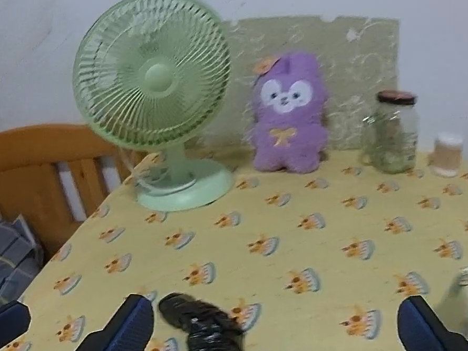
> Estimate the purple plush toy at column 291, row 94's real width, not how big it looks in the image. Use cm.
11.9 centimetres
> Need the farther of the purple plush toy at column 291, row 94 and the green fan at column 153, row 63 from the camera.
the purple plush toy
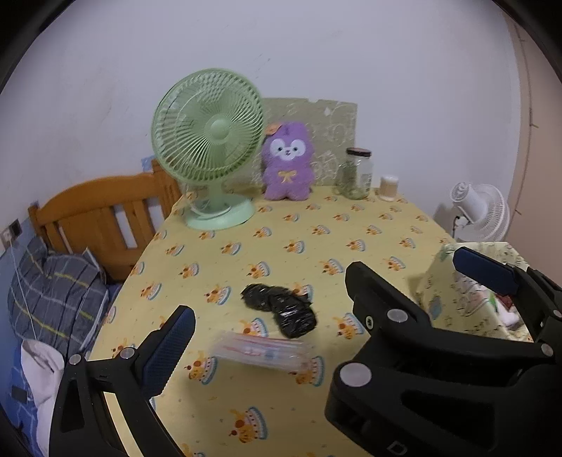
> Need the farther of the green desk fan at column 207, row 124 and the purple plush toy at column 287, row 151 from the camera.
the purple plush toy
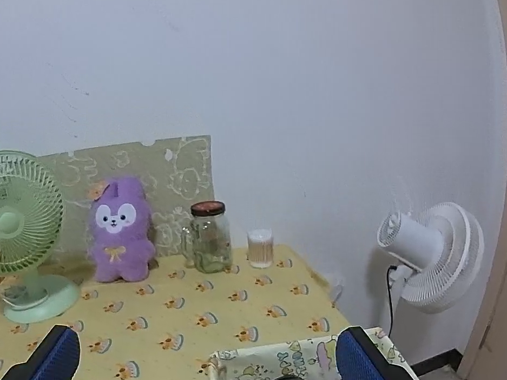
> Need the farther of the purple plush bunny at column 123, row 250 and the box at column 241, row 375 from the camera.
the purple plush bunny
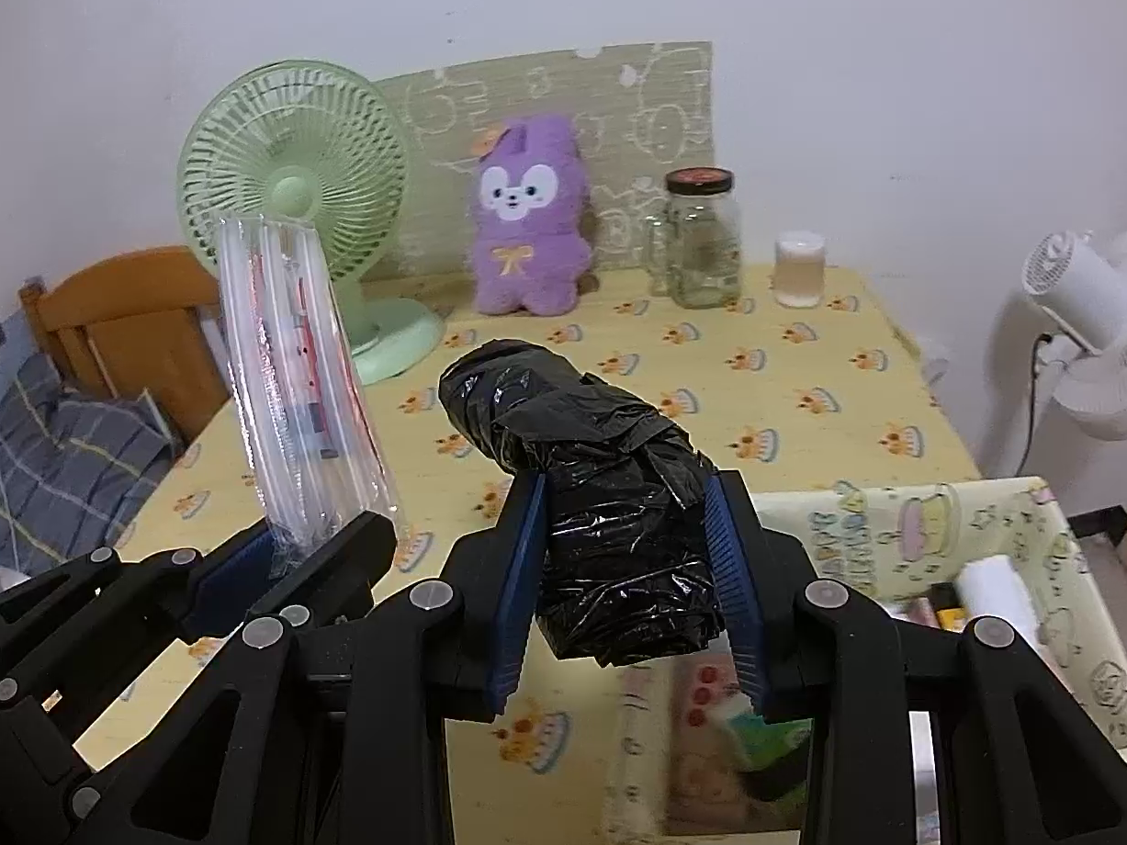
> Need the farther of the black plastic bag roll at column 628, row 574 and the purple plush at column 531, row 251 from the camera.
the purple plush
